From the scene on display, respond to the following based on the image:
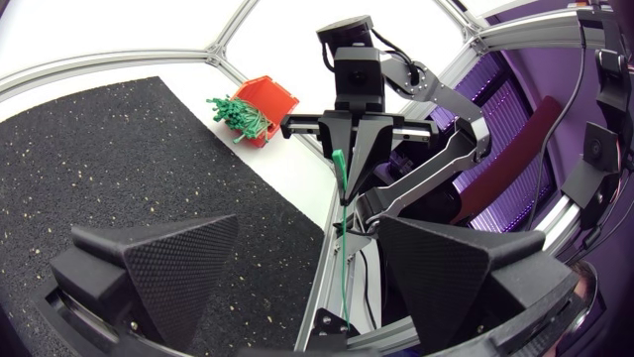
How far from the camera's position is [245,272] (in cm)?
30.4

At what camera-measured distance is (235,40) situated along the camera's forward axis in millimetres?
771

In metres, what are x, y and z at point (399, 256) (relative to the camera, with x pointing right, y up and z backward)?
(0.031, -0.032, -0.067)

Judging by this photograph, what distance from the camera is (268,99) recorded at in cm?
70.0

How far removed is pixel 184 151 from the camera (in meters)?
0.387

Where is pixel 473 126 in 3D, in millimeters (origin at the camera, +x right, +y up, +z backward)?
(318, 68, -344)

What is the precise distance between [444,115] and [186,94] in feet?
8.375

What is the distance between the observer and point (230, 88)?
740 millimetres

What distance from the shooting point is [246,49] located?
0.778 m

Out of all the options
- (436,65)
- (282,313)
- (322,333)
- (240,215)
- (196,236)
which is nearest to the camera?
(196,236)

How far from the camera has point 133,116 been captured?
1.099 ft

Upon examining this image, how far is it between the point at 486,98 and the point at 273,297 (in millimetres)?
2800

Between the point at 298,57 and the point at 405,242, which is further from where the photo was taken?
the point at 298,57

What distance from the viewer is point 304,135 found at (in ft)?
2.703

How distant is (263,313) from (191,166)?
28.1 centimetres

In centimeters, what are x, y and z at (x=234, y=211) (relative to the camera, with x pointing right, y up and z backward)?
(-13.0, -8.8, -37.6)

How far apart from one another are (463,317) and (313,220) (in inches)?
20.15

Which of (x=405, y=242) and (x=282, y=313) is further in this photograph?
(x=282, y=313)

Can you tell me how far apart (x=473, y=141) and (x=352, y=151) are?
33.8cm

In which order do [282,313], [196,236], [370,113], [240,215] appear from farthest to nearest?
1. [240,215]
2. [282,313]
3. [370,113]
4. [196,236]

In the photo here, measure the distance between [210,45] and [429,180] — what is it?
87.6cm

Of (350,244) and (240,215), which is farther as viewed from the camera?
(350,244)

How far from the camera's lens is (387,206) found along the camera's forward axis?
0.411 m
